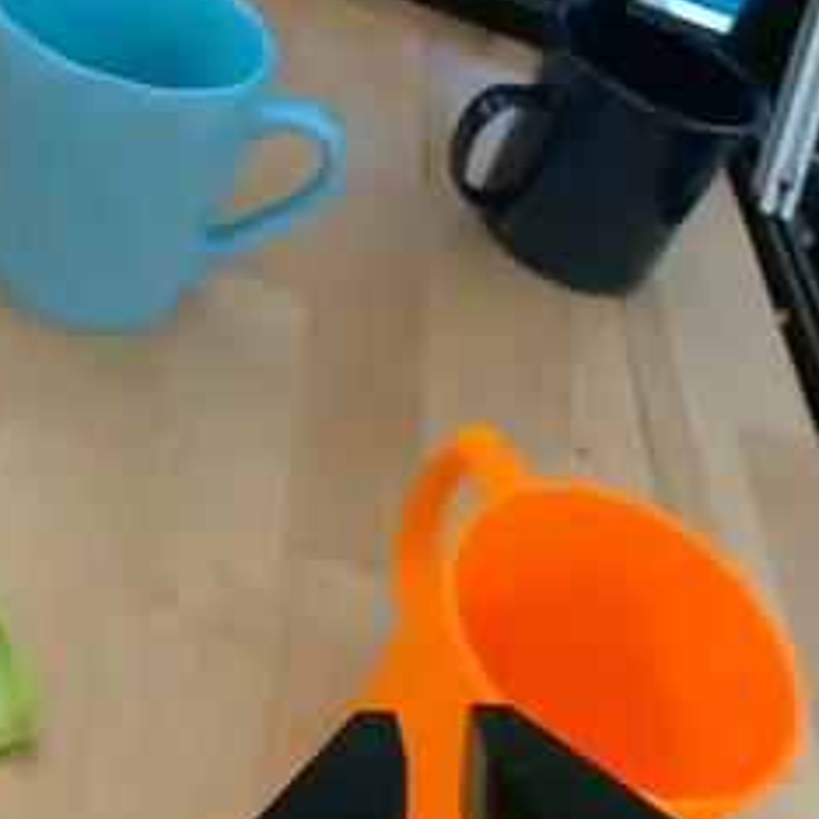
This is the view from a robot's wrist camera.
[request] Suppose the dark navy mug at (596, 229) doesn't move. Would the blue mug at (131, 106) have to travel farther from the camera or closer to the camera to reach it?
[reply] farther
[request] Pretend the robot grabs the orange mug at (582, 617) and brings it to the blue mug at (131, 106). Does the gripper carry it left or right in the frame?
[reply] left
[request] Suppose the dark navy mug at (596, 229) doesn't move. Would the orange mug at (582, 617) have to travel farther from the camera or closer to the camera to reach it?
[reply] farther
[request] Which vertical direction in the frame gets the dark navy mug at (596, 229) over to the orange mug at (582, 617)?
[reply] down
